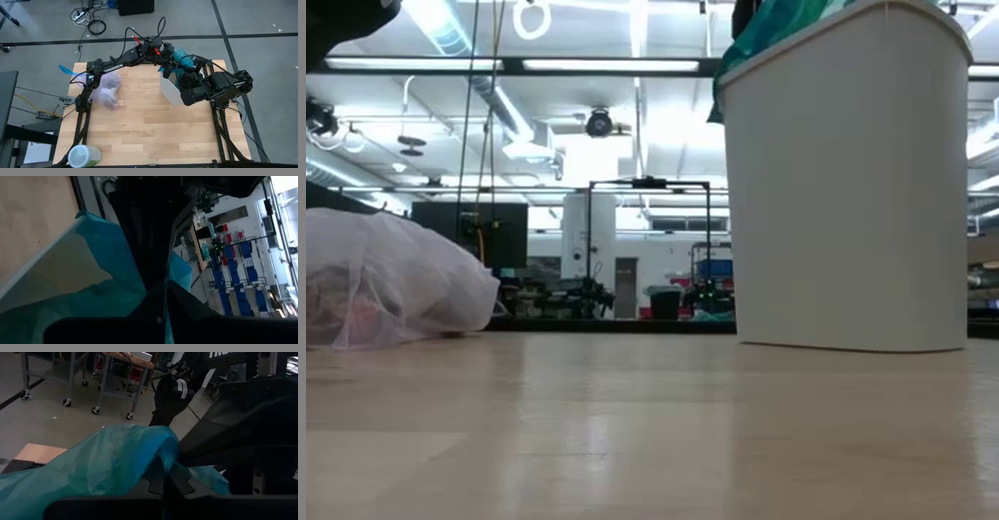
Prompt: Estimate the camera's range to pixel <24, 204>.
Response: about 422 mm

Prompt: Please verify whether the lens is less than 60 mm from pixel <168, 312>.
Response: no

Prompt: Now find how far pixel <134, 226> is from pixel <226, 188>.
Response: about 98 mm

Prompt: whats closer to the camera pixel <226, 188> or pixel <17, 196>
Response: pixel <226, 188>

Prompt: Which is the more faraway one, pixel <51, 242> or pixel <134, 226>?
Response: pixel <51, 242>

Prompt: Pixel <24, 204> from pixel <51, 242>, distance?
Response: about 124 mm

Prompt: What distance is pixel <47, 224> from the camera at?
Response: about 462 mm

